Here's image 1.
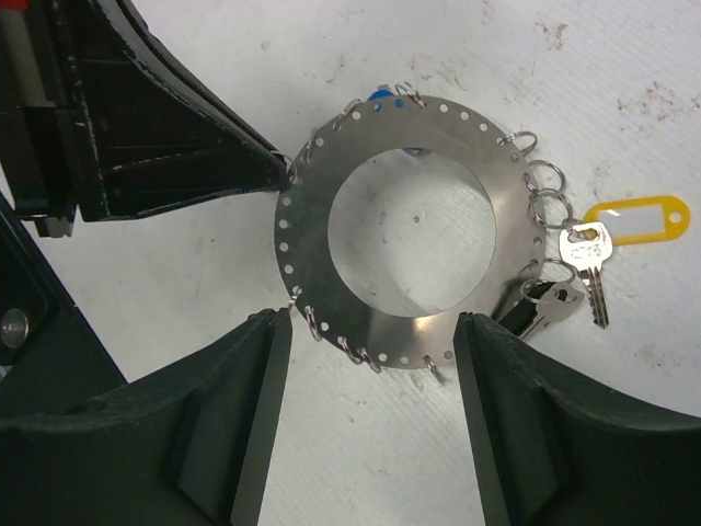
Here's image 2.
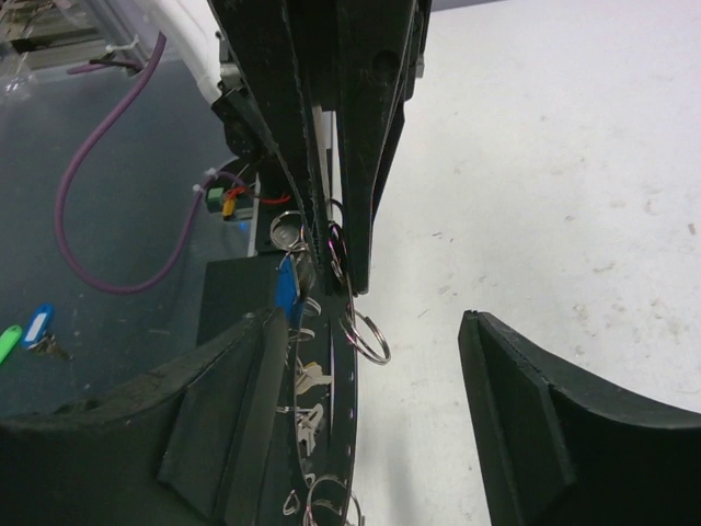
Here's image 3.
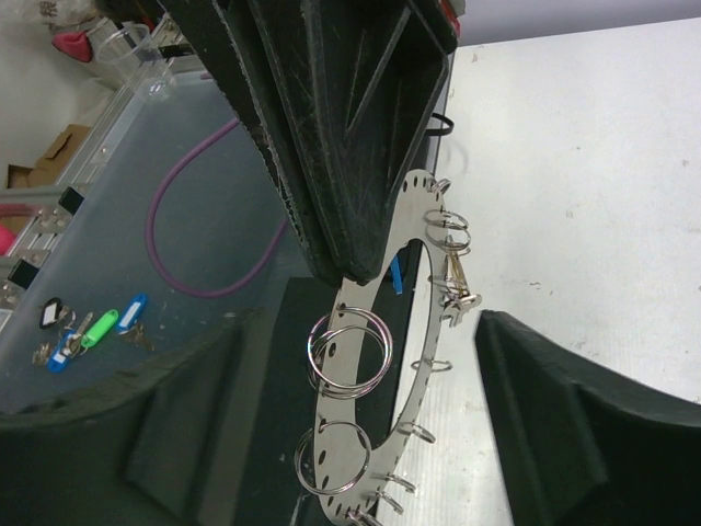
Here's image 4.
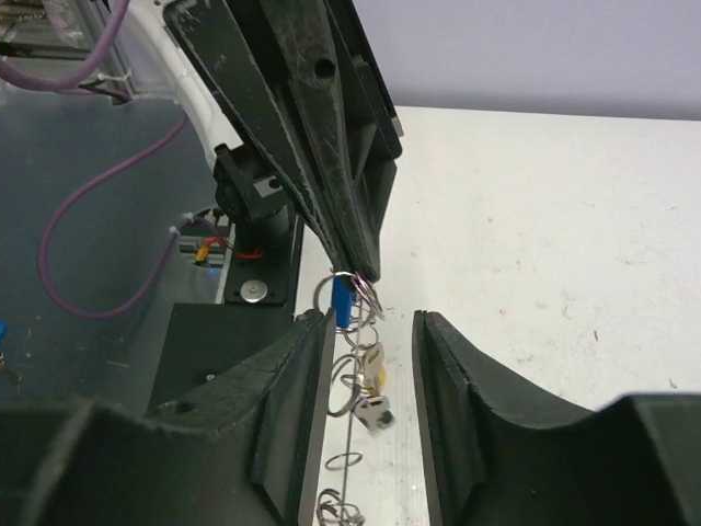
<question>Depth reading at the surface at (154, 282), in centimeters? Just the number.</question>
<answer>56.1</answer>
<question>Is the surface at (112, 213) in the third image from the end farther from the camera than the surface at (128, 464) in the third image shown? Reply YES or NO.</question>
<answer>YES</answer>
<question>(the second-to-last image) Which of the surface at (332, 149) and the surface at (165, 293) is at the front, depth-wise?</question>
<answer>surface at (332, 149)</answer>
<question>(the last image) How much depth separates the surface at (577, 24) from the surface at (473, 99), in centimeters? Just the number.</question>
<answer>11.3</answer>
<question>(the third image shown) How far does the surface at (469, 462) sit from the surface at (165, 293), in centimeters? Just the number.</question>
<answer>37.3</answer>
